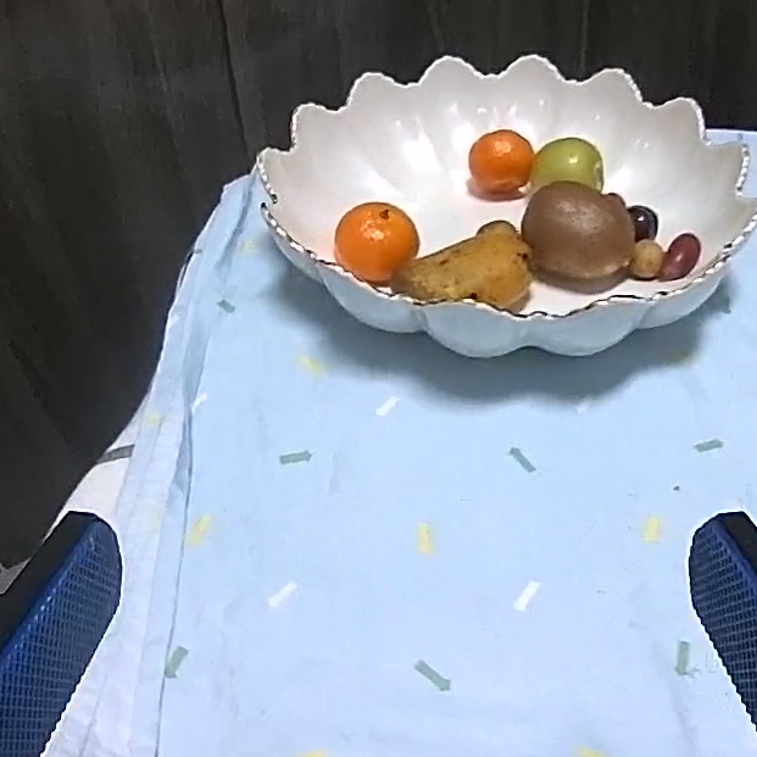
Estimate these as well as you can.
Going straight from the white scalloped bowl at 396,140 to the brown round fruit at 579,239 covers 17 centimeters.
The span of the brown round fruit at 579,239 from edge to edge is 6 centimeters.
The camera sees the white scalloped bowl at a depth of 50 centimeters.
Looking through the camera, the green apple is about 45 centimeters away.
